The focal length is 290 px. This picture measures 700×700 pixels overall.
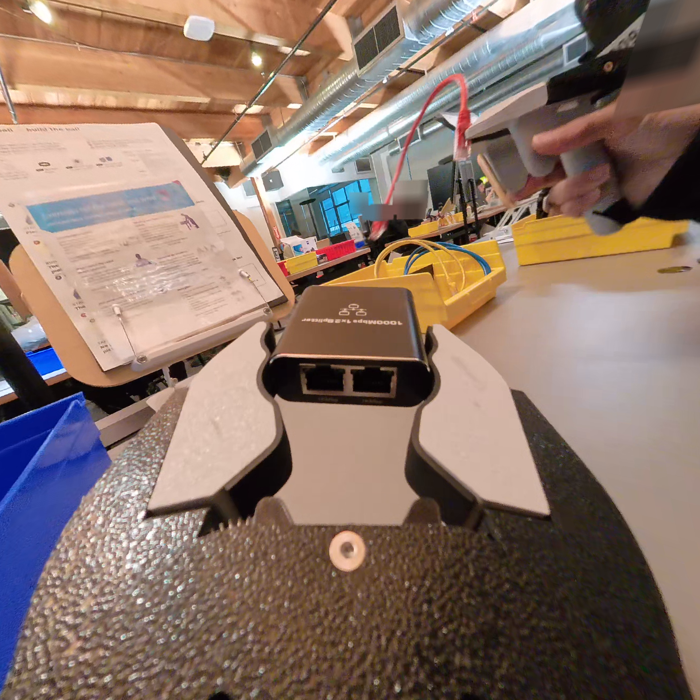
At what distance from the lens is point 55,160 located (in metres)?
0.457

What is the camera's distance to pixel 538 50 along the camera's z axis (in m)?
4.532

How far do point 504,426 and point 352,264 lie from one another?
2473mm

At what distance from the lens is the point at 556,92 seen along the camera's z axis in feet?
0.684

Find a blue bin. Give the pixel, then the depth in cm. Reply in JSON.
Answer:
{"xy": [41, 473], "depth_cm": 19.2}

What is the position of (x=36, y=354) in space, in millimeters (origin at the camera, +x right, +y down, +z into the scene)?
(-1430, 21, 1339)

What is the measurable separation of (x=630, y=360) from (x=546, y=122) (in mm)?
223

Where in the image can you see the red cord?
(462, 120)

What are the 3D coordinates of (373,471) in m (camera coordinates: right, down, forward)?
(0.019, 0.100, 0.240)

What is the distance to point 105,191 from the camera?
18.29 inches

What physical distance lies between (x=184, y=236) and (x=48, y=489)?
0.421 metres

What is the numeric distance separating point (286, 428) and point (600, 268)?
630 millimetres

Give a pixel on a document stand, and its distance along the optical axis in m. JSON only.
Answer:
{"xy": [125, 242], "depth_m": 0.449}

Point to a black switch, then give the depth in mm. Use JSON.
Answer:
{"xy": [350, 333], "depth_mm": 110}

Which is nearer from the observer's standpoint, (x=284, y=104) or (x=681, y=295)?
(x=681, y=295)

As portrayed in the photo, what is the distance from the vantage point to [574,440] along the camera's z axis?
21.3cm

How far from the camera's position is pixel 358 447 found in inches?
10.75

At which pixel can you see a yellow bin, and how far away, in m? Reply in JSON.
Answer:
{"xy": [435, 288], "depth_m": 0.419}

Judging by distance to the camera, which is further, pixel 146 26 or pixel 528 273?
pixel 146 26

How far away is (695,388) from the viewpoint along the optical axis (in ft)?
0.739

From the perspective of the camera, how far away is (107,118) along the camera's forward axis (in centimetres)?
409.5

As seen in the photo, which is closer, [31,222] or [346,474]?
[346,474]
